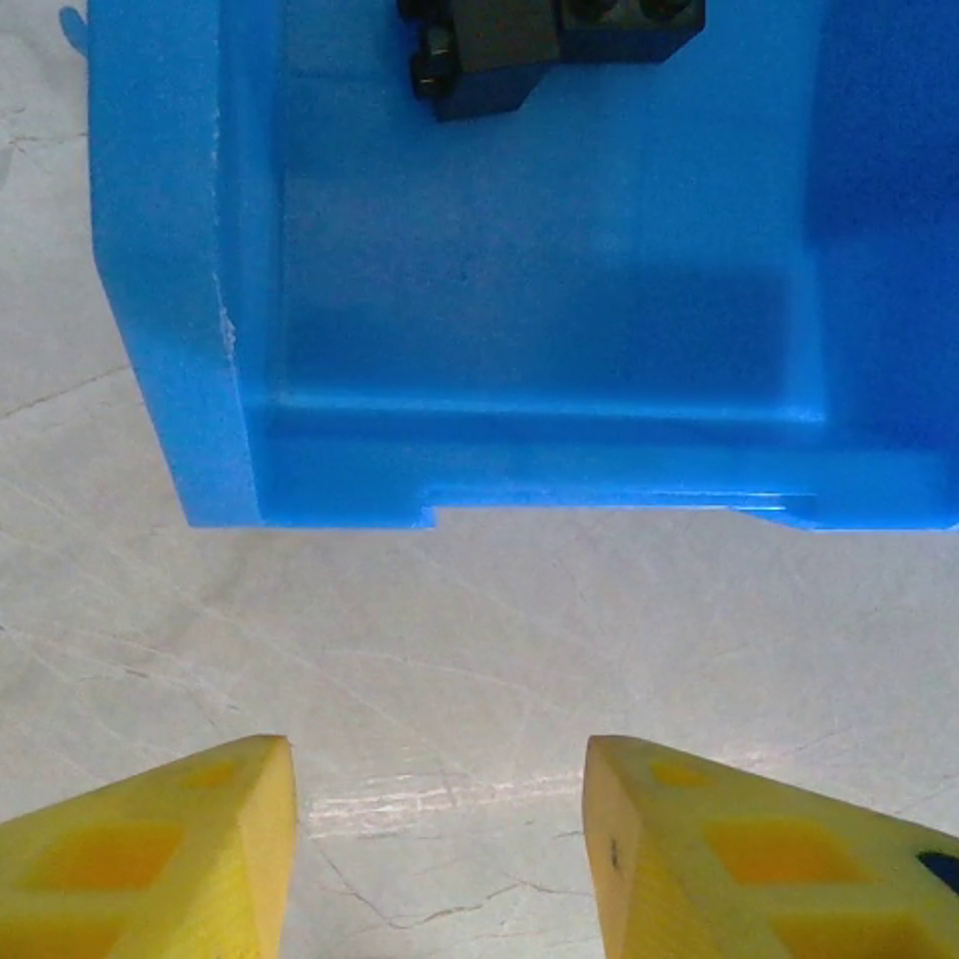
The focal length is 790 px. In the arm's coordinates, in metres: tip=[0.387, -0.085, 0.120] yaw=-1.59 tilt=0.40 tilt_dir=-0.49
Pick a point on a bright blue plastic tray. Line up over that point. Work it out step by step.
Bright blue plastic tray: at (766, 274)
Going straight down, the gripper lands at: (358, 587)
Error right in the image ≈ 0.101 m
Error up in the image ≈ 0.075 m
Image right, in the arm's axes = (cos(yaw), sin(yaw)) = (cos(-1.59), sin(-1.59)) = (-0.019, -1.000)
Image up, in the arm's axes = (-sin(yaw), cos(yaw)) = (1.000, -0.019)
Move = error right × image right + error up × image up = 0.101 × (-0.019, -1.000) + 0.075 × (1.000, -0.019) = (0.073, -0.102) m
Goal = tip + move = (0.387, -0.085) + (0.073, -0.102) = (0.460, -0.187) m
Length of the move = √(0.073² + (-0.102)²) = 0.125 m
Lined up already (within 0.02 m)? 0.125 ≥ 0.02, so no
